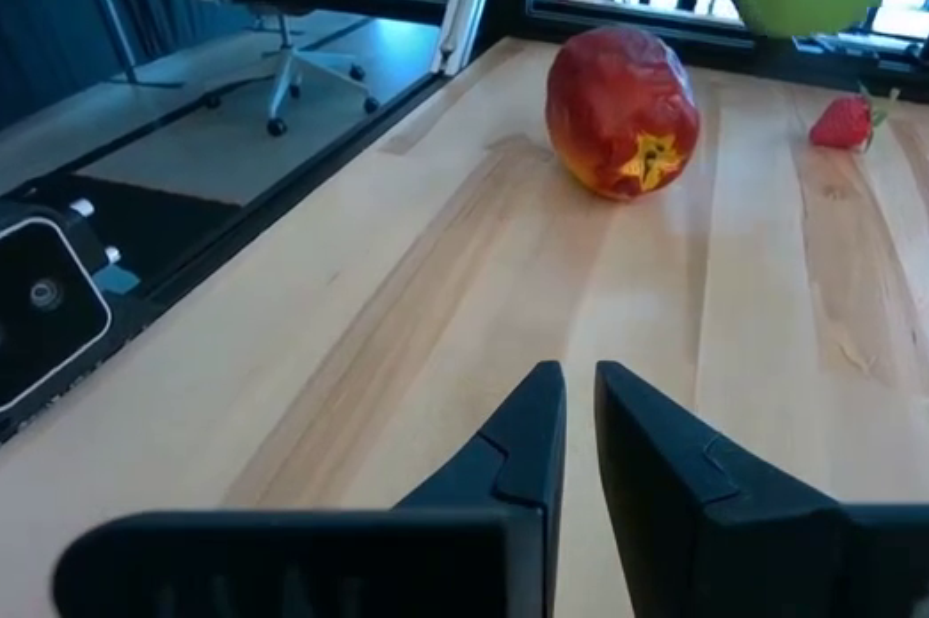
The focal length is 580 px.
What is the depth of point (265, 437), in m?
0.17
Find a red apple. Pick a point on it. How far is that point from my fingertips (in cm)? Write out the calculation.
Where the fingertips would meet: pixel (586, 401), depth ~ 10.9 cm
Red apple: pixel (620, 110), depth ~ 25.8 cm
Ahead = object depth - fingertip depth = 25.8 - 10.9 = 14.9 cm
Right of the fingertips ~ 3.0 cm
Down from the fingertips ~ -10.4 cm
Straight-line distance = sqrt(ahead**2 + right**2 + down**2) = sqrt(14.9**2 + 3.0**2 + (-10.4)**2) = 18.4 cm
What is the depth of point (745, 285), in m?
0.24
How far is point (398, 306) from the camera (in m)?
0.22
